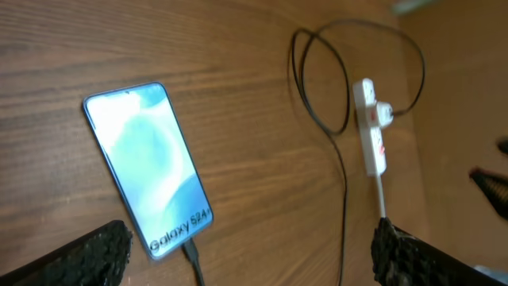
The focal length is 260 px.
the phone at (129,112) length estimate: 157 mm
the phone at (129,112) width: 73 mm
